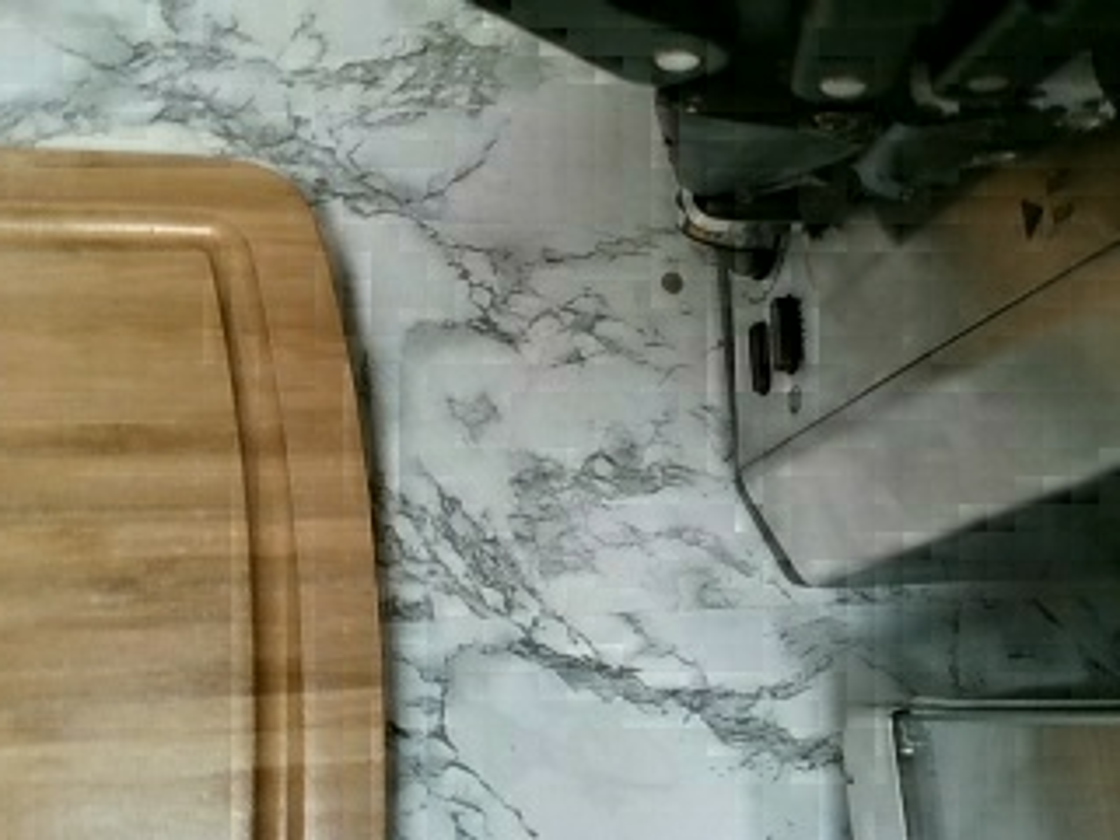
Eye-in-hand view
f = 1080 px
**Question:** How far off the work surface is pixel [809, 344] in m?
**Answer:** 0.070 m.

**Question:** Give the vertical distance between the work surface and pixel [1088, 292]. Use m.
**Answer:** 0.145 m.

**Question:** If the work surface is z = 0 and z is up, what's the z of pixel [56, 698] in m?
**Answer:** 0.019 m.

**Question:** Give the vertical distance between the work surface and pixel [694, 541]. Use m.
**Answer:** 0.000 m.

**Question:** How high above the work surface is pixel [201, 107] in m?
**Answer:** 0.000 m.

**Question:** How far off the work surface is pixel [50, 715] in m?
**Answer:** 0.019 m.

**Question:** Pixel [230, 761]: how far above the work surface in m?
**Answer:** 0.019 m.

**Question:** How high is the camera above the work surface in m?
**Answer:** 0.260 m.

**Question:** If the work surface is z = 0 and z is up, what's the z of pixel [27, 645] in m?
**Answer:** 0.019 m.

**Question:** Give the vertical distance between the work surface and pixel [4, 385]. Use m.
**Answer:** 0.019 m.

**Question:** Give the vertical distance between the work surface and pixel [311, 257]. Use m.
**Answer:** 0.019 m.

